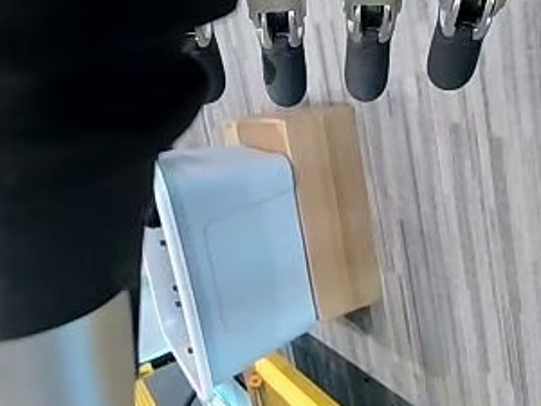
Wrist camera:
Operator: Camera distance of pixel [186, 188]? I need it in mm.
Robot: Approx. 883 mm.
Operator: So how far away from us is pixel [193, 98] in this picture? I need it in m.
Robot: Approx. 0.064 m.
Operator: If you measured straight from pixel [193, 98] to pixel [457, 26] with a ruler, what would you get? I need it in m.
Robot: Approx. 0.108 m.
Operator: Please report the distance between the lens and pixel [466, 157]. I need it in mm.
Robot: Approx. 785 mm.
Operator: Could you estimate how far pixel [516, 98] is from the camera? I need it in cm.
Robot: Approx. 66.9 cm.
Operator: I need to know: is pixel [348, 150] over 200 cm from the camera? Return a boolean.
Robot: False
